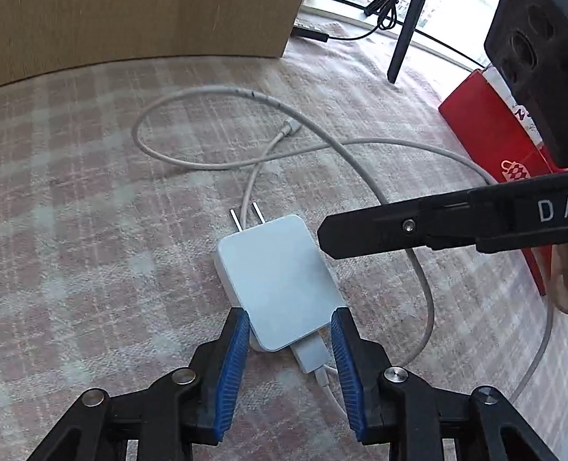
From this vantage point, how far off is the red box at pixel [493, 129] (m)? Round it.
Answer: 0.31 metres.
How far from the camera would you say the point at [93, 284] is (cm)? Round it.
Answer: 12 centimetres.
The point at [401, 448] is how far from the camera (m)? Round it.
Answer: 0.05 metres.
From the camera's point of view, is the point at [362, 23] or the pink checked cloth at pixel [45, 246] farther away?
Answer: The point at [362, 23].
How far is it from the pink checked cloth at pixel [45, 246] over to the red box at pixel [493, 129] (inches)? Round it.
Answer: 18 inches.
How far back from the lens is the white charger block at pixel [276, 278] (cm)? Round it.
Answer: 14 centimetres.
